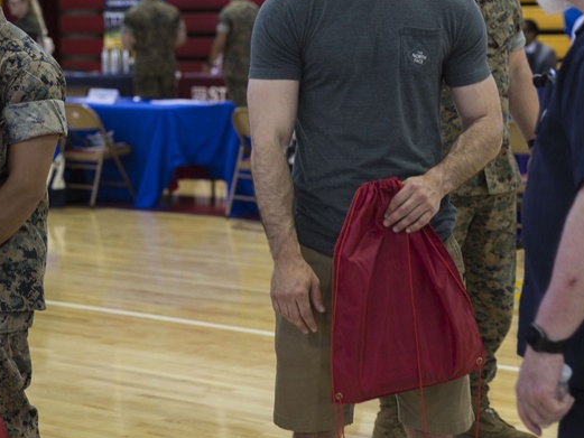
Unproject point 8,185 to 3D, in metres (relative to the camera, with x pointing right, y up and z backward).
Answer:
(-0.61, 0.07, -2.80)

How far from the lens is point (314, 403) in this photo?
2851 millimetres

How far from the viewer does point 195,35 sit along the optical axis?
618 inches

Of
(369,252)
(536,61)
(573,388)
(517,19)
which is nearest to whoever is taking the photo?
(573,388)

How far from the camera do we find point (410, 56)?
9.13 ft

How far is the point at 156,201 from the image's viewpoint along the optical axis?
10.1 metres

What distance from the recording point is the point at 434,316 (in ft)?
9.05

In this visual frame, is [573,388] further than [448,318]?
No

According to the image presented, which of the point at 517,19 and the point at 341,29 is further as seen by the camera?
the point at 517,19

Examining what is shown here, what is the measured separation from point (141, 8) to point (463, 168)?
9190 millimetres

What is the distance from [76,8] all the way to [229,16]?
571 cm

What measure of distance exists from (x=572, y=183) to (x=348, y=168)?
79 centimetres

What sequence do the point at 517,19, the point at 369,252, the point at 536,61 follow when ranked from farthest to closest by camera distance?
1. the point at 536,61
2. the point at 517,19
3. the point at 369,252

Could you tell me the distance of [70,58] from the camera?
16916 millimetres

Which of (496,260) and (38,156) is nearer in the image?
(38,156)

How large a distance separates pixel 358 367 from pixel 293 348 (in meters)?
0.20

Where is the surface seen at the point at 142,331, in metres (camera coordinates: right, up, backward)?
(-0.68, -0.52, -6.04)

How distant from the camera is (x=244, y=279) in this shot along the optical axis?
7.27m

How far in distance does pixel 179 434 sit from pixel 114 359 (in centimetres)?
113

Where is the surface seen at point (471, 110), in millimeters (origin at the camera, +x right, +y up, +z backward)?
(393, 239, -2917)

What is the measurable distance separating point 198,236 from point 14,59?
601 centimetres

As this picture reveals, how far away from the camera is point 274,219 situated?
9.04 feet

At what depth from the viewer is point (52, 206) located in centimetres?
1019
